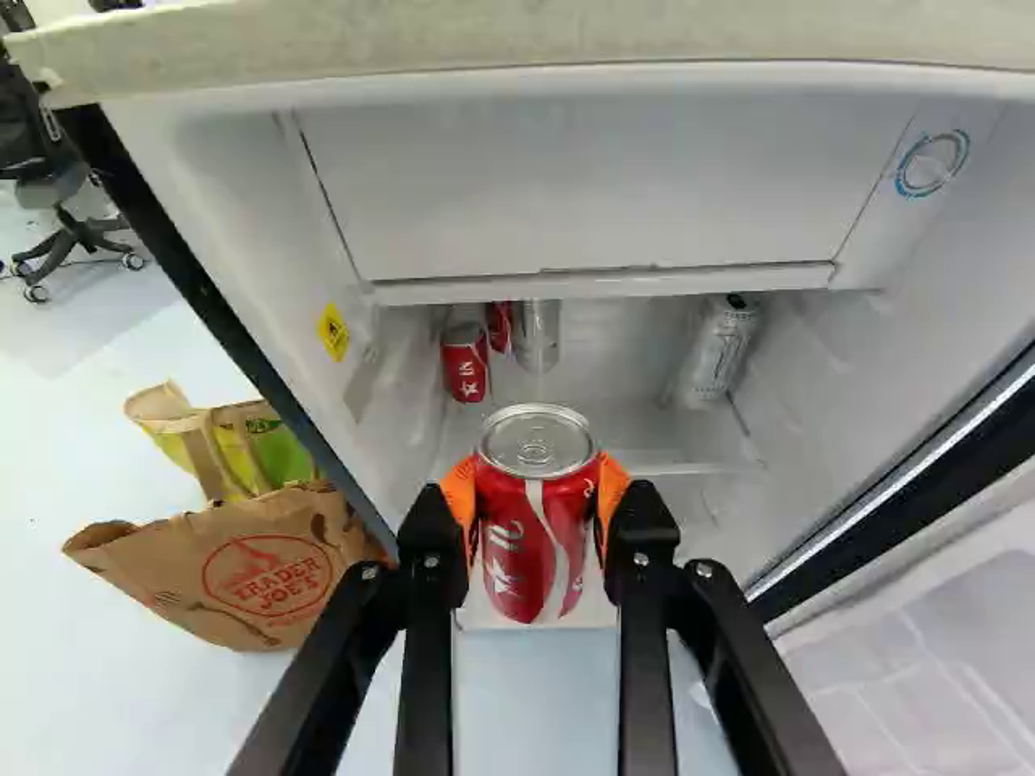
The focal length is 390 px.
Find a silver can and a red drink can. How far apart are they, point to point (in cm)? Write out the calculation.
Silver can: pixel (537, 316), depth ≈ 48.3 cm
Red drink can: pixel (537, 461), depth ≈ 15.7 cm
Difference across the image ≈ 13.6 cm
Depth difference = 48.3 - 15.7 = 32.6 cm
Straight-line distance = sqrt(difference across the image^2 + depth difference^2) = sqrt(13.6^2 + 32.6^2) = 35.3 cm
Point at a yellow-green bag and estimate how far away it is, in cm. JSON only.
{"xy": [238, 448], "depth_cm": 75.0}
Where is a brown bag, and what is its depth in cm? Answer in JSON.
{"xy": [243, 573], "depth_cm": 57.7}
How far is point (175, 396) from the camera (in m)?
0.716
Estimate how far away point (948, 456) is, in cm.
24.7
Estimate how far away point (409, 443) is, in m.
0.377
